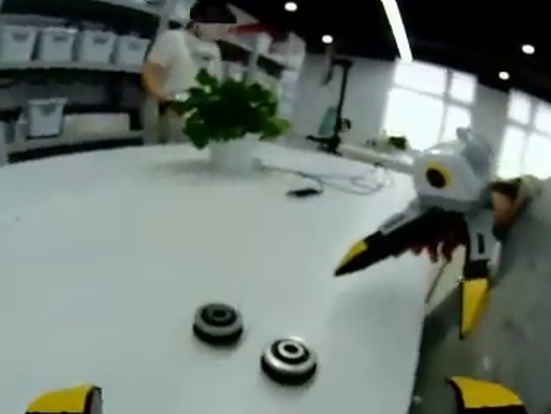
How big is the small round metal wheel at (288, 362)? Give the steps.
Actual span ≈ 4.2 cm
Edges: (260, 362), (316, 362)
Apparent span = 316 - 260 = 56 px
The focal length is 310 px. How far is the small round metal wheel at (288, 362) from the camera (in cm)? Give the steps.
Depth = focal length · actual span / apparent span = 310 · 4.2 / 56 = 23.2 cm
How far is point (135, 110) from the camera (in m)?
2.580
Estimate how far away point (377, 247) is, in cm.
33.0
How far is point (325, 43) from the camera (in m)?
4.371
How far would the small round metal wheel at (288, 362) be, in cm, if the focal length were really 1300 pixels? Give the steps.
Depth = focal length · actual span / apparent span = 1300 · 4.2 / 56 = 97.5 cm
